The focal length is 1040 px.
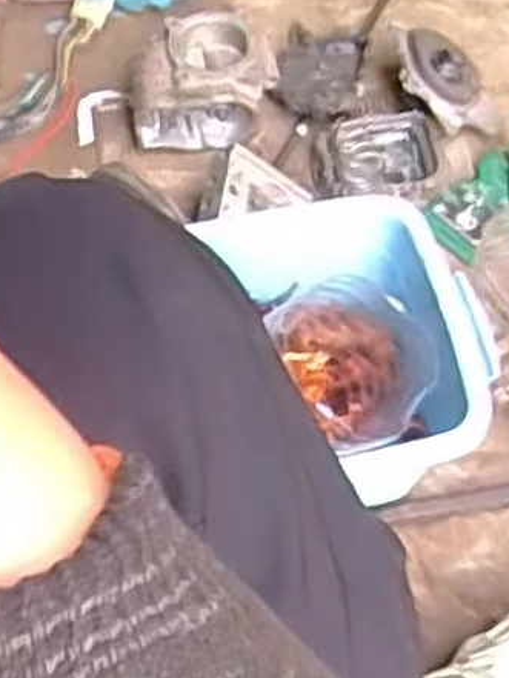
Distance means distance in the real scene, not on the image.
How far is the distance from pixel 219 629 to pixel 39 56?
2.937 feet

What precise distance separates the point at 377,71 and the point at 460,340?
0.327 meters

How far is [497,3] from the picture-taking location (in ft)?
3.228

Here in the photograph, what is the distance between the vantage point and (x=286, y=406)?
46.8 centimetres

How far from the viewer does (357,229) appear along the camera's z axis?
2.343ft

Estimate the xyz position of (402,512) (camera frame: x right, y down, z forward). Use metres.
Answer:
(0.108, 0.127, 0.760)

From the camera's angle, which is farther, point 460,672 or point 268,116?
point 268,116

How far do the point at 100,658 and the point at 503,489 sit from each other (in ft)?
2.167

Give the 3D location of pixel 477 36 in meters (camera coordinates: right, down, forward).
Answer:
(0.202, -0.274, 0.964)

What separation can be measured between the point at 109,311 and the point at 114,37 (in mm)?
672

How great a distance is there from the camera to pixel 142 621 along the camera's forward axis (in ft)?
0.514

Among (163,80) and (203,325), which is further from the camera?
(163,80)

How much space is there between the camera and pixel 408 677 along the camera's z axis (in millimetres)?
559

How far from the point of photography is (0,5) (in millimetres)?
1002

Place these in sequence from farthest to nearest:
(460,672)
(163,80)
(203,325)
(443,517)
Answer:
(163,80) → (443,517) → (460,672) → (203,325)

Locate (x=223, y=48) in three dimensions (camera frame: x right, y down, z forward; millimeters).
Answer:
(-27, -254, 924)

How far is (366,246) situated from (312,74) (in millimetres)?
281

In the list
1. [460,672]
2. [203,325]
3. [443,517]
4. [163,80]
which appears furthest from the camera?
[163,80]

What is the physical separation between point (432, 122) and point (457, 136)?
25mm

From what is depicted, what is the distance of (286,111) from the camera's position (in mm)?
929

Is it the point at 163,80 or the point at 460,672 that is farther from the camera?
the point at 163,80

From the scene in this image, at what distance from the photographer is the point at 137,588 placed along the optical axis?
0.521 feet

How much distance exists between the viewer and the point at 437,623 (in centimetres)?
73.6
